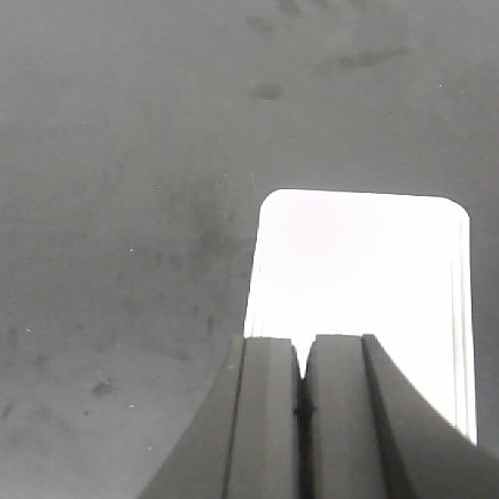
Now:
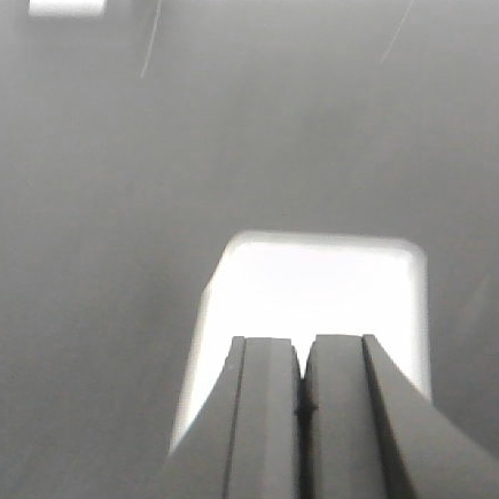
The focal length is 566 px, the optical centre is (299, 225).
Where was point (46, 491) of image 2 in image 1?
[127, 398]
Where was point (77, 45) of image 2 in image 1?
out of view
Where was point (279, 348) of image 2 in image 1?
on the gripper
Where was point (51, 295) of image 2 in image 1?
[114, 208]
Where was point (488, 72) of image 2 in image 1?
out of view
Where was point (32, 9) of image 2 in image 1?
out of view
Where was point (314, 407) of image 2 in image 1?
on the gripper
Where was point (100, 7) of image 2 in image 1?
out of view
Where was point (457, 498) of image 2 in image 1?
on the gripper
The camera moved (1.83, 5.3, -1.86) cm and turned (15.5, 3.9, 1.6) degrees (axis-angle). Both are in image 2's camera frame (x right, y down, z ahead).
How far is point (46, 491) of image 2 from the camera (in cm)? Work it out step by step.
Same point in image 1: (127, 398)
Lens distortion: small
Without the rotation = (127, 398) rotated by (-15.5, -3.9, -1.6) degrees = (65, 599)
Parallax in y = 599 − 491 = 108 px
Pixels from centre = 599 − 225 = 374 px
Depth = (focal length × move down − pixels from centre × move ahead) ÷ parallax = (566 × 5.3 − 374 × (-1.86)) ÷ 108 = (2999.8 − (-695.64)) ÷ 108 = 3695.44 ÷ 108 = 34.2 cm
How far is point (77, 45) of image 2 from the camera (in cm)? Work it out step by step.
Same point in image 1: out of view, so can't triangulate
Depth ≈ 65.3 cm
